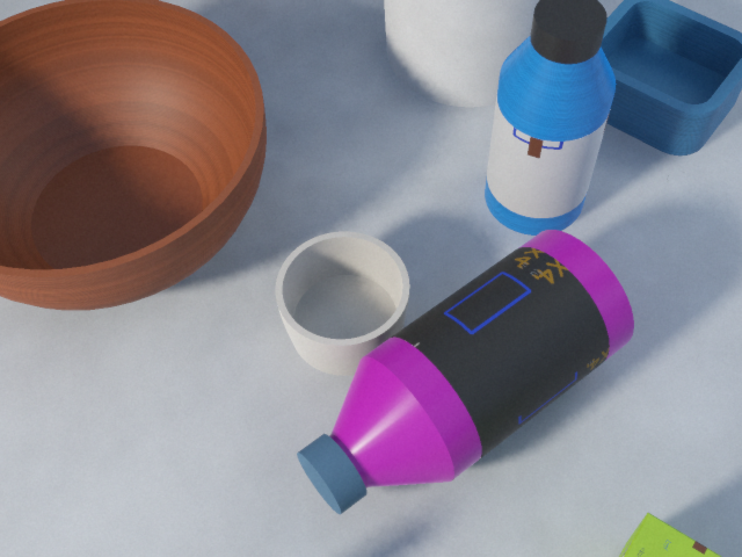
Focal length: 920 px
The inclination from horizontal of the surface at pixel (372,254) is 86°.
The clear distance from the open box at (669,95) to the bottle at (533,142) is 4.0 cm.
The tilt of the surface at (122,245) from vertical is 90°.
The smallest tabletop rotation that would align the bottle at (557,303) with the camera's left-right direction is 38°.
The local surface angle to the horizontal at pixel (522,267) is 26°.
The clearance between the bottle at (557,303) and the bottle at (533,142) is 2.8 cm.
